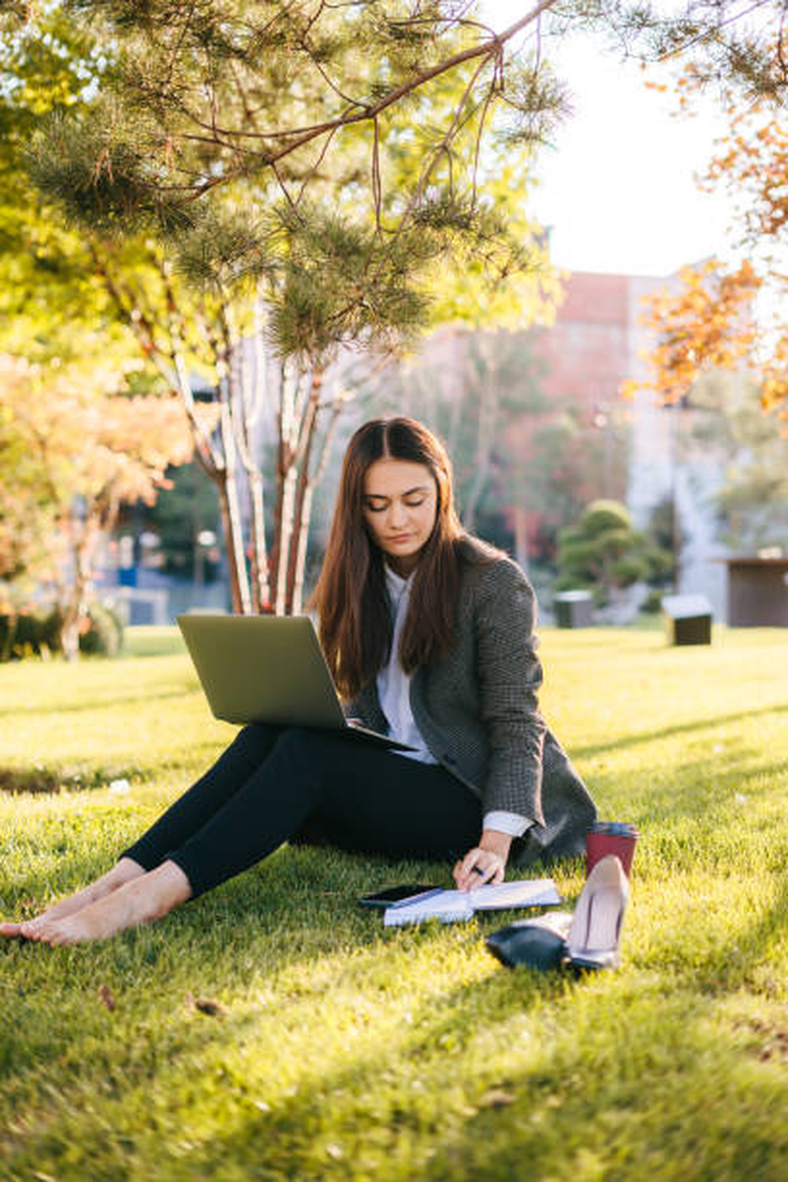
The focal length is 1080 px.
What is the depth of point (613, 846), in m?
2.63
